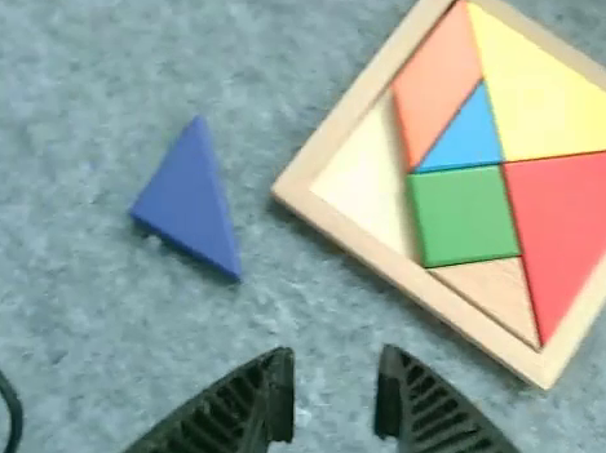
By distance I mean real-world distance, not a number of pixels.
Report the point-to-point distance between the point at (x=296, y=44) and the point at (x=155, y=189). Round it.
The straight-line distance between the point at (x=296, y=44) and the point at (x=155, y=189) is 8 cm.

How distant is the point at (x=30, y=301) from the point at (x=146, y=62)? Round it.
From the point at (x=146, y=62) to the point at (x=30, y=301) it is 10 cm.

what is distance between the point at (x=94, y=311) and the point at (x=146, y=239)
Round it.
As the crow flies, the point at (x=94, y=311) to the point at (x=146, y=239) is 3 cm.

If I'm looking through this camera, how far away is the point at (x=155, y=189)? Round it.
The distance from the camera to the point at (x=155, y=189) comes out to 21 cm.

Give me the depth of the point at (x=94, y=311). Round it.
The camera is separated from the point at (x=94, y=311) by 21 cm.

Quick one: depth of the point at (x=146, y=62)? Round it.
The point at (x=146, y=62) sits 24 cm from the camera.

